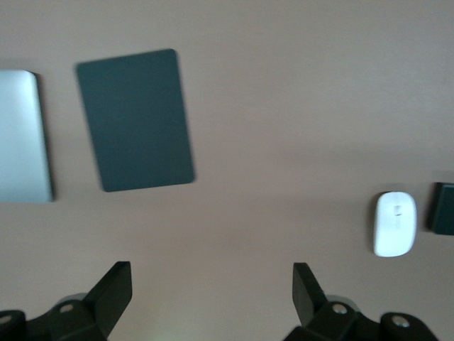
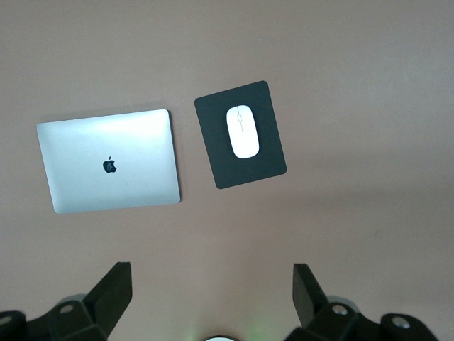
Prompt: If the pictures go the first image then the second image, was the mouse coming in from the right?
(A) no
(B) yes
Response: B

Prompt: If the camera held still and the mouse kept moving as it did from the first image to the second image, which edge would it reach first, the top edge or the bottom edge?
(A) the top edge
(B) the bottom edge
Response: A

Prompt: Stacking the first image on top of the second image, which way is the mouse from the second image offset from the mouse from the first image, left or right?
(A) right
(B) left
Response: B

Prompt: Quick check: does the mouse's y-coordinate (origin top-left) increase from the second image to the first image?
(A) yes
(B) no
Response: A

